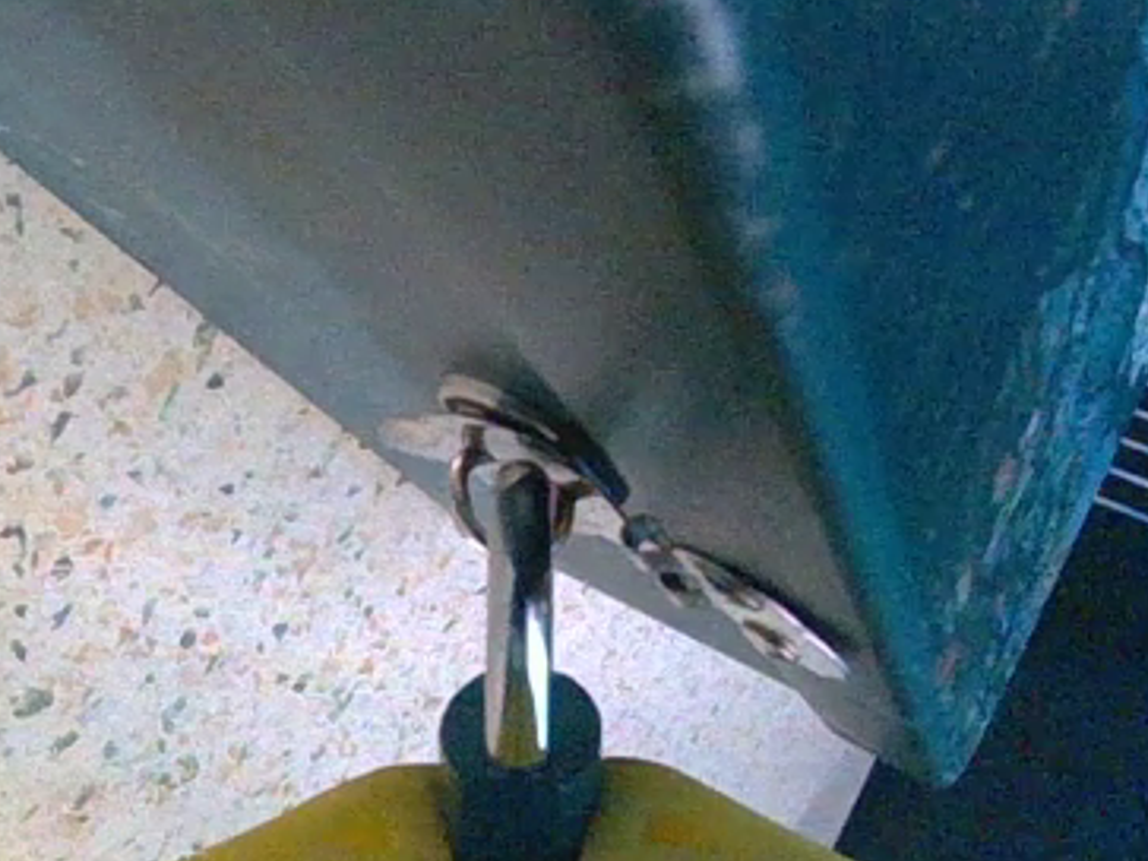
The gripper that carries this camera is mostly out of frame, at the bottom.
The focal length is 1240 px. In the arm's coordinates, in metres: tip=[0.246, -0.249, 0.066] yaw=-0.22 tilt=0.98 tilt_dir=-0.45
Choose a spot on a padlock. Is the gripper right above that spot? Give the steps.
Padlock: pixel (523, 748)
Spot straight below the gripper: (48, 538)
Gap right in the picture ≈ -0.003 m
Gap up in the picture ≈ 0.017 m, after correcting for the viewing angle (in raw pixels, the point is below the landing spot)
Picture right, in the arm's axes = (cos(yaw), sin(yaw)) = (cos(-0.22), sin(-0.22)) = (0.976, -0.218)
Picture up, in the arm's axes = (-sin(yaw), cos(yaw)) = (0.218, 0.976)
Move = gap right × picture right + gap up × picture up = -0.003 × (0.976, -0.218) + 0.017 × (0.218, 0.976) = (0.001, 0.017) m
New position = tip + move = (0.246, -0.249) + (0.001, 0.017) = (0.247, -0.232) m
Distance to move = √(0.001² + 0.017²) = 0.017 m
Lined up (within 0.02 m)? 0.017 < 0.02, so yes
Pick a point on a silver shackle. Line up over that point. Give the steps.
Silver shackle: pixel (517, 593)
Spot straight below the gripper: (48, 538)
Gap right in the picture ≈ 0.004 m
Gap up in the picture ≈ 0.022 m, after correcting for the viewing angle (in raw pixels, the point is below the landing spot)
Picture right, in the arm's axes = (cos(yaw), sin(yaw)) = (cos(-0.22), sin(-0.22)) = (0.976, -0.218)
Picture up, in the arm's axes = (-sin(yaw), cos(yaw)) = (0.218, 0.976)
Move = gap right × picture right + gap up × picture up = 0.004 × (0.976, -0.218) + 0.022 × (0.218, 0.976) = (0.009, 0.021) m
New position = tip + move = (0.246, -0.249) + (0.009, 0.021) = (0.255, -0.228) m
Distance to move = √(0.009² + 0.021²) = 0.023 m
Lined up to begin with (within 0.02 m)? 0.023 ≥ 0.02, so no
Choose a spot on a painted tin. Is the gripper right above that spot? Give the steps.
Painted tin: pixel (912, 7)
Spot straight below the gripper: (48, 538)
Gap right in the picture ≈ 0.001 m
Gap up in the picture ≈ 0.067 m
Picture right, in the arm's axes = (cos(yaw), sin(yaw)) = (cos(-0.22), sin(-0.22)) = (0.976, -0.218)
Picture up, in the arm's axes = (-sin(yaw), cos(yaw)) = (0.218, 0.976)
Move = gap right × picture right + gap up × picture up = 0.001 × (0.976, -0.218) + 0.067 × (0.218, 0.976) = (0.016, 0.065) m
New position = tip + move = (0.246, -0.249) + (0.016, 0.065) = (0.262, -0.184) m
Distance to move = √(0.016² + 0.065²) = 0.067 m
Lined up (within 0.02 m)? 0.067 ≥ 0.02, so no
